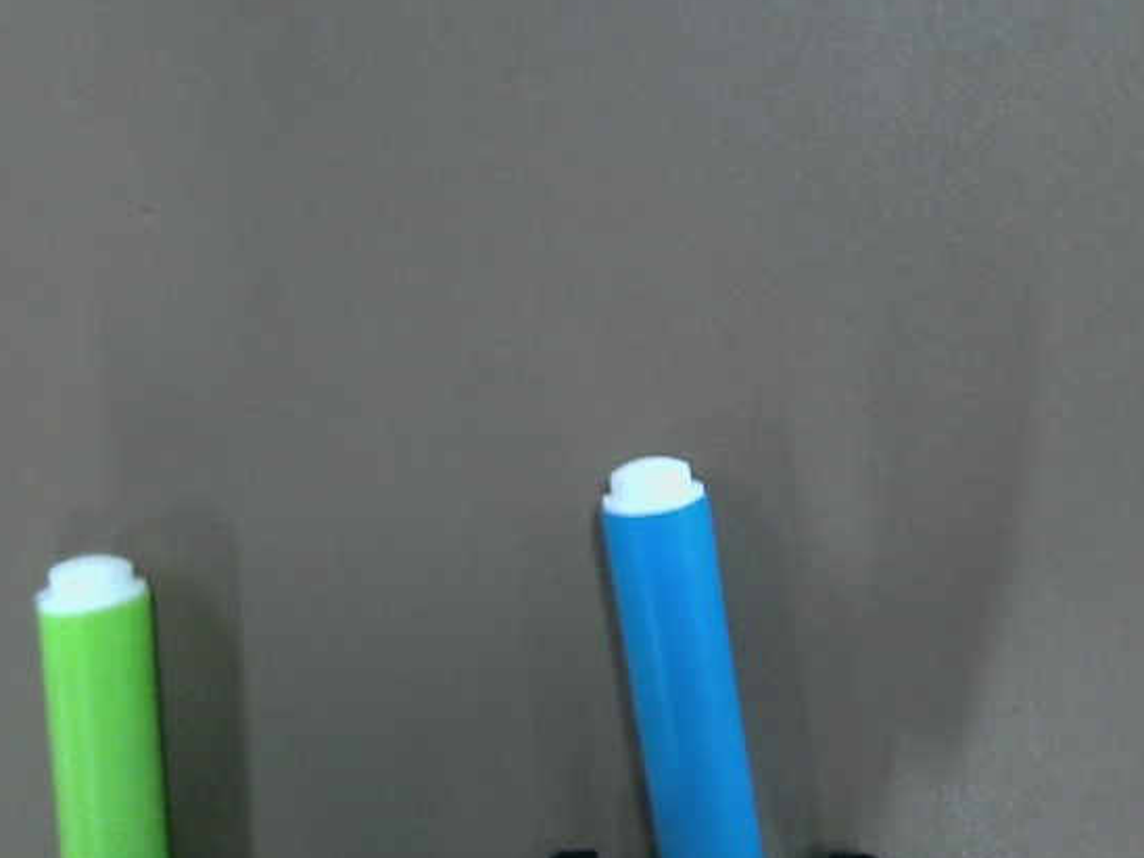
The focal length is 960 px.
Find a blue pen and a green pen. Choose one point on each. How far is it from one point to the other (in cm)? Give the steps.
Blue pen: at (694, 698), depth ~ 14.2 cm
Green pen: at (105, 727), depth ~ 14.8 cm
Difference across the image ~ 9.0 cm
Depth difference = 14.8 - 14.2 = 0.6 cm
Straight-line distance = sqrt(difference across the image**2 + depth difference**2) = sqrt(9.0**2 + 0.6**2) = 9.0 cm
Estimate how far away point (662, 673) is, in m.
0.141
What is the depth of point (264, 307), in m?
0.153
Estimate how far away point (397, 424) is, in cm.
15.3
